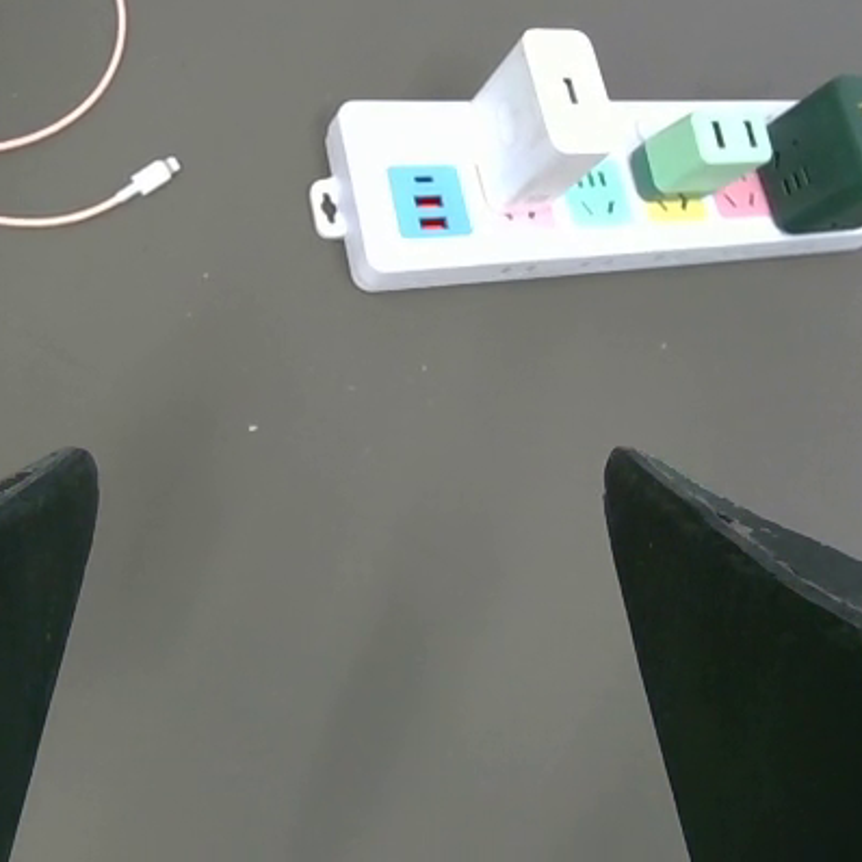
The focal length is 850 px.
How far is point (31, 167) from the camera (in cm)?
33.9
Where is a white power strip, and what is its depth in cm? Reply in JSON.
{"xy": [386, 146], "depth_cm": 36.1}
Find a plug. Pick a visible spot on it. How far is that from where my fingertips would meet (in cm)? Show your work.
Where the fingertips would meet: pixel (348, 464), depth ≈ 14.9 cm
Plug: pixel (551, 126), depth ≈ 32.1 cm
Ahead = object depth − fingertip depth = 32.1 − 14.9 = 17.2 cm
Right of the fingertips ≈ 7.2 cm
Down from the fingertips ≈ -10.5 cm
Total distance = √(ahead² + right² + down²) = √(17.2² + 7.2² + (-10.5)²) = 21.4 cm
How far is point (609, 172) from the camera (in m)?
0.394
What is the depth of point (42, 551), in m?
0.123
